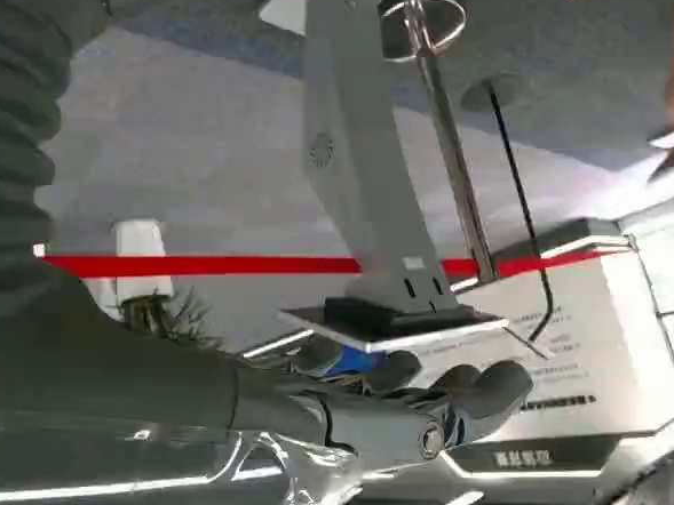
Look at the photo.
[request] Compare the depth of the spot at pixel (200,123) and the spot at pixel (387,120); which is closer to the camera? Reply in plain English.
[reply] In this photo, of the spot at pixel (200,123) and the spot at pixel (387,120), the one closer to the camera is the spot at pixel (387,120).
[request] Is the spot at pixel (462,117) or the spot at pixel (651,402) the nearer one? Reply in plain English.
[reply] Of the spot at pixel (462,117) and the spot at pixel (651,402), the camera is closer to the spot at pixel (462,117).
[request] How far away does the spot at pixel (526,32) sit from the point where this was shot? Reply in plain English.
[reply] The z-distance from the camera to the spot at pixel (526,32) is 6.0 ft.
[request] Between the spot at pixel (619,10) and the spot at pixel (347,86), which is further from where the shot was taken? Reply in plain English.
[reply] Of the spot at pixel (347,86) and the spot at pixel (619,10), the one with the larger depth is the spot at pixel (619,10).
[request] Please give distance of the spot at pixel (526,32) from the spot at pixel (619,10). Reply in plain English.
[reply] The actual distance between the spot at pixel (526,32) and the spot at pixel (619,10) is close to 1.2 ft.
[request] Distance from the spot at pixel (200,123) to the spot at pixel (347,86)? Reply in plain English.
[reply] Measured point to point, the spot at pixel (347,86) and the spot at pixel (200,123) are 3.1 ft apart.
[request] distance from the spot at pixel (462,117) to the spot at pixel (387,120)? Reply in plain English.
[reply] Taking depth into account, the spot at pixel (462,117) and the spot at pixel (387,120) are 4.2 ft apart.
